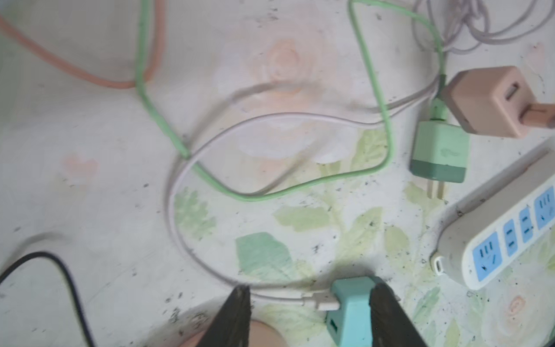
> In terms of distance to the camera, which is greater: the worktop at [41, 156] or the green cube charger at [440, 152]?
The green cube charger
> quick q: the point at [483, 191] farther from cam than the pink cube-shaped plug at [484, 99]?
Yes
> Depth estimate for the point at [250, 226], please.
Roughly 8.4 in
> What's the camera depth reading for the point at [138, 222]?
Roughly 7.6 in
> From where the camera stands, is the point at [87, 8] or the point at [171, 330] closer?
The point at [87, 8]
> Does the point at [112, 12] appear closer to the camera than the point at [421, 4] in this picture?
Yes
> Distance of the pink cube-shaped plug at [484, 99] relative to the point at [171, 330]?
Roughly 9.6 in
